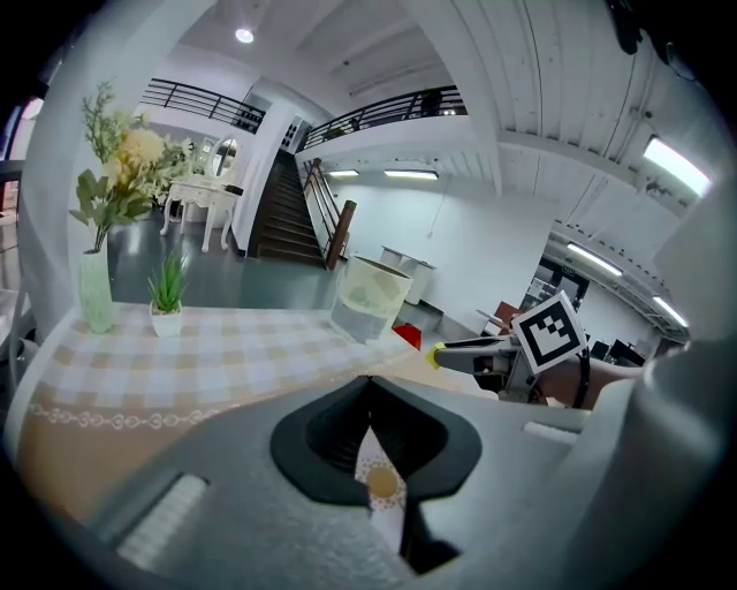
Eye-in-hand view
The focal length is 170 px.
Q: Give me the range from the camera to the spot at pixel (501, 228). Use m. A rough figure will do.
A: That's 2.33 metres.
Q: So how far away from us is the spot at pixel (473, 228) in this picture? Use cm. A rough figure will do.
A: 260 centimetres or so.
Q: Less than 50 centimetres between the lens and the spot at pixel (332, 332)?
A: Yes.
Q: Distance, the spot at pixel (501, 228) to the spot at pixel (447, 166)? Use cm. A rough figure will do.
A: Roughly 147 centimetres.
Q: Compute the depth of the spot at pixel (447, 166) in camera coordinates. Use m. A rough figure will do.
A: Approximately 2.58 metres.
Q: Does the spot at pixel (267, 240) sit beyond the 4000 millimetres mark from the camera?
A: No.
